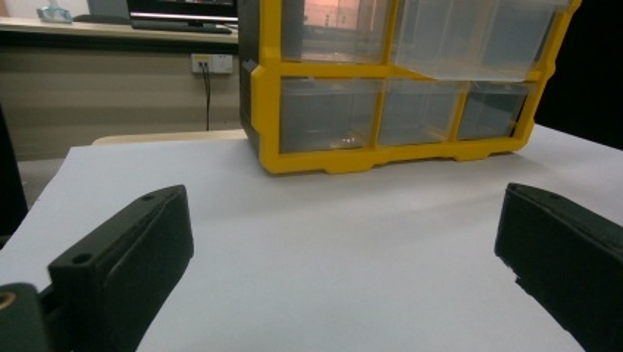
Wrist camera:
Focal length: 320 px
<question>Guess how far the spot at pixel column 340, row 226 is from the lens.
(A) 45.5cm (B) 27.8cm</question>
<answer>B</answer>
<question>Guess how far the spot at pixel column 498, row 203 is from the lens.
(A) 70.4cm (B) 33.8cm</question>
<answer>B</answer>
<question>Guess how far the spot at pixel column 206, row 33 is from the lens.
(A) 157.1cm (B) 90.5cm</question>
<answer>A</answer>
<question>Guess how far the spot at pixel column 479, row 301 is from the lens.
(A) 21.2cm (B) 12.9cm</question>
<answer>A</answer>
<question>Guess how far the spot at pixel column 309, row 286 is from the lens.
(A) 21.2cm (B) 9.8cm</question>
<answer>A</answer>
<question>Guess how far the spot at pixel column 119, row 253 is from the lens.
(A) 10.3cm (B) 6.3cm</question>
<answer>B</answer>
